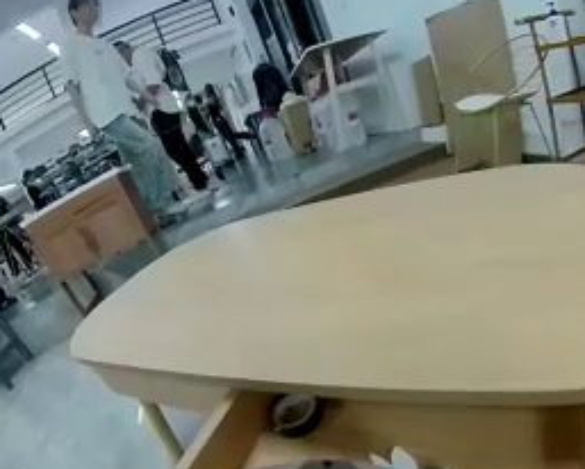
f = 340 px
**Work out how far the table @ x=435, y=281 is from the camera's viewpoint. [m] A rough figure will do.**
Roughly 0.33 meters.

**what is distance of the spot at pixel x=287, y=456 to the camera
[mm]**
Roughly 315 millimeters.

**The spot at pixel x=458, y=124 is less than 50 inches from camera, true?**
No.

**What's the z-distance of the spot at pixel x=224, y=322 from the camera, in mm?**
Roughly 420 millimeters.

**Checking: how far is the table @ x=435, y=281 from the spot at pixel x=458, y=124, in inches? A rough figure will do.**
Roughly 84 inches.

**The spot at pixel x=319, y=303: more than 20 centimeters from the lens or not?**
Yes.

